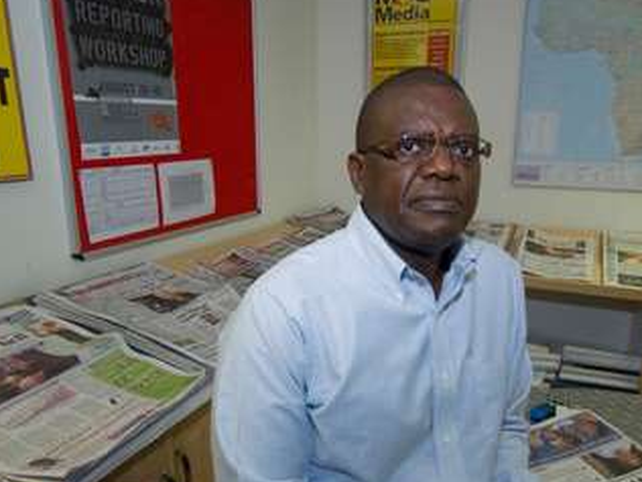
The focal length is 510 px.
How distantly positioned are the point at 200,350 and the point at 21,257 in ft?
1.64

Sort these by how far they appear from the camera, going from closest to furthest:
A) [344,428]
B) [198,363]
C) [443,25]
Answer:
[344,428] < [198,363] < [443,25]

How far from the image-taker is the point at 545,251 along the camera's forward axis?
5.98 feet

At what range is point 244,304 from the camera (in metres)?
0.75

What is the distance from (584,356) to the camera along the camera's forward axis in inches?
74.7

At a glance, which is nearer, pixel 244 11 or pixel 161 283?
pixel 161 283

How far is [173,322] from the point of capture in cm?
121

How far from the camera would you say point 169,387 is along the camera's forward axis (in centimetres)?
100

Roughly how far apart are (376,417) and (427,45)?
6.06 feet

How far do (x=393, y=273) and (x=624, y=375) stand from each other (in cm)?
151

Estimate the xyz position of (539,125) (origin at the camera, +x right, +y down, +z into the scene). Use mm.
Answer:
(899, -470, 2037)

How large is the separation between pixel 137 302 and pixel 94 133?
459mm

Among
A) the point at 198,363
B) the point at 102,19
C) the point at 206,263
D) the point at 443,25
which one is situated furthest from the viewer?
the point at 443,25

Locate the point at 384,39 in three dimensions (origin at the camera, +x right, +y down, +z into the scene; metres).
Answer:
(0.29, -0.87, 2.25)

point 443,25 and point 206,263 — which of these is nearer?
point 206,263

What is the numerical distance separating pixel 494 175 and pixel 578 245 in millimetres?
473

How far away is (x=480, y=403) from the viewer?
811 mm

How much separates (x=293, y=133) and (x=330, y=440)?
1733 millimetres

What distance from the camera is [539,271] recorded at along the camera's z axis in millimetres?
1677

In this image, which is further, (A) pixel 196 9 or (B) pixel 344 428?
(A) pixel 196 9

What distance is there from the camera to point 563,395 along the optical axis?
1.28 m

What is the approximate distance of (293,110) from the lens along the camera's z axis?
2.27m

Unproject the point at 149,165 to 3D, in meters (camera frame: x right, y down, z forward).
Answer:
(-0.49, -0.22, 1.54)
